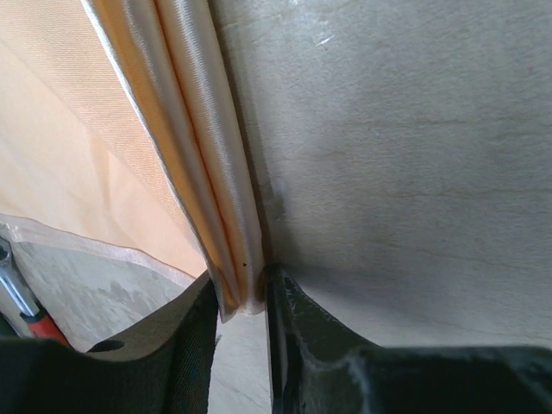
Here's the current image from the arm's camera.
Please tell me whether the point at <14, 223> or the point at <485, 327> is farther from the camera. Tell me briefly. Answer: The more distant is the point at <14, 223>.
In terms of depth, which comes first from the camera: the point at <426, 280> or the point at <448, 168>? Tell me briefly. Answer: The point at <448, 168> is closer to the camera.
Say whether the point at <532, 69> sits closer to the lens than the point at <279, 22> does. Answer: Yes.
